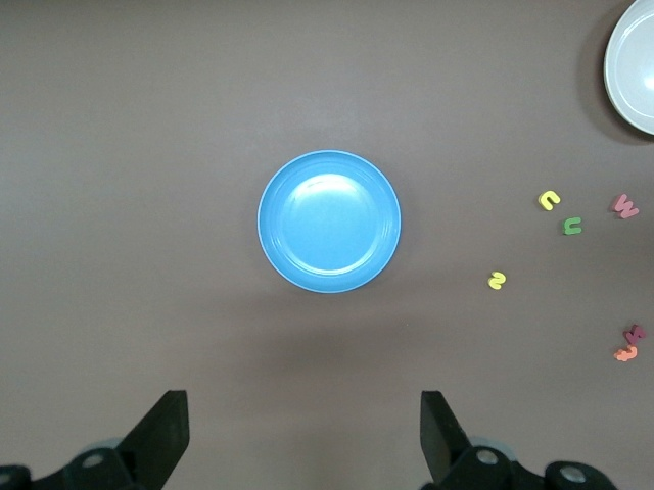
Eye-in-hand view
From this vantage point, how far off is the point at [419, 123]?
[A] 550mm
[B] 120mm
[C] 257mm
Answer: A
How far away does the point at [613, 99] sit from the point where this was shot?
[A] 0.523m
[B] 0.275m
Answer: A
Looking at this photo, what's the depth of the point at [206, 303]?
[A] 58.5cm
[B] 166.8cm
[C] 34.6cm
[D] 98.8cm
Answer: A
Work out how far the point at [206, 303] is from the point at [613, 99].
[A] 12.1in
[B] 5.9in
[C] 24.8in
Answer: C
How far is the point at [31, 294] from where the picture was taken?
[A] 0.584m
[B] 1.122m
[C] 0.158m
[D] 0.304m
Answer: A
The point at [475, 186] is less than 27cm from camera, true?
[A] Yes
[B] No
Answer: B
